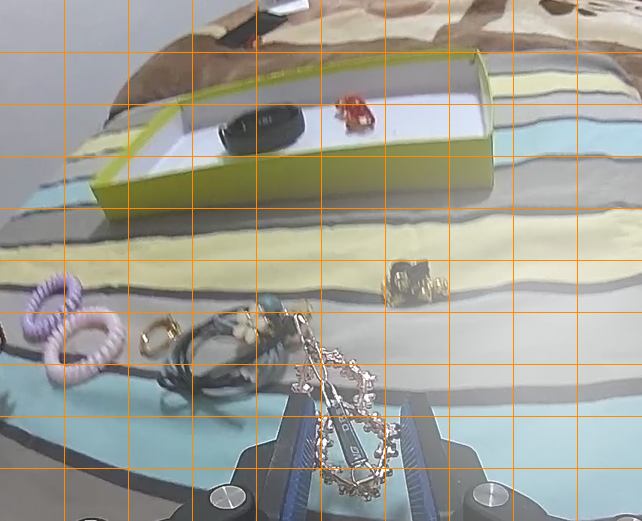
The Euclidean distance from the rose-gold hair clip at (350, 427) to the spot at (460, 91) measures 300 millimeters.
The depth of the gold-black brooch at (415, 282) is 190 millimeters.
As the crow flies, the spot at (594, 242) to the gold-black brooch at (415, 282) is 88 millimeters.
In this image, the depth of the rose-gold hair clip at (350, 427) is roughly 123 millimeters.
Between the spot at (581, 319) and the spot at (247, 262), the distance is 164 millimeters.
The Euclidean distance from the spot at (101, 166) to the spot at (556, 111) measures 418 millimeters.
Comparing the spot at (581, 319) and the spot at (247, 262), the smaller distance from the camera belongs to the spot at (581, 319).
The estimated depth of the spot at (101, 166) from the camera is 435 millimeters.
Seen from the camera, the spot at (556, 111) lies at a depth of 283 millimeters.
